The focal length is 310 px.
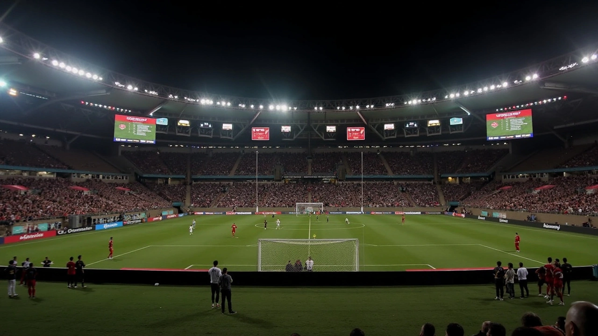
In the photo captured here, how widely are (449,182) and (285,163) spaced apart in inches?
1516

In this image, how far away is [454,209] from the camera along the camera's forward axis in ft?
204

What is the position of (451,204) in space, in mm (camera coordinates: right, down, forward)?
(31333, 7460, 63688)

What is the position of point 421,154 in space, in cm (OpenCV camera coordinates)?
(3019, -329, 7638)

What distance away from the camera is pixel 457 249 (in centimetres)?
2477

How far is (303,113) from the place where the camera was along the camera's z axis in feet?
201

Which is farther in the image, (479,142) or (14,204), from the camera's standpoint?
(479,142)

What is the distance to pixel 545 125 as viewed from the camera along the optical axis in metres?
54.3

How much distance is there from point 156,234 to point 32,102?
28227mm

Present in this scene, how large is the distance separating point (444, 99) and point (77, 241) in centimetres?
5106

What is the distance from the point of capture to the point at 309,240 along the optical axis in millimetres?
18375

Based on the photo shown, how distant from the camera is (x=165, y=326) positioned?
402 inches

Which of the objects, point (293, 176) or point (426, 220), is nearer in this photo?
point (426, 220)

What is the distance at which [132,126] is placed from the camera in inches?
1842

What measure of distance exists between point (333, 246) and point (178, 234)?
18.0m

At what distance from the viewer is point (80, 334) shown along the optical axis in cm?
956

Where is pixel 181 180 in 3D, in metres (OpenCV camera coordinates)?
(-28.19, 3.07, 73.88)

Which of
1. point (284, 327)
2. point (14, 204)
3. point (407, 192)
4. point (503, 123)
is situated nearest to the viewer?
point (284, 327)

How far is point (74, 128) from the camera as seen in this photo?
186 ft

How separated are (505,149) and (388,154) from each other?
2479cm

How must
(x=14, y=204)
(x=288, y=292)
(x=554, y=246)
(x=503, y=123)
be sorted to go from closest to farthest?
(x=288, y=292)
(x=554, y=246)
(x=14, y=204)
(x=503, y=123)

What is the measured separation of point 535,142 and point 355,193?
37.1 meters
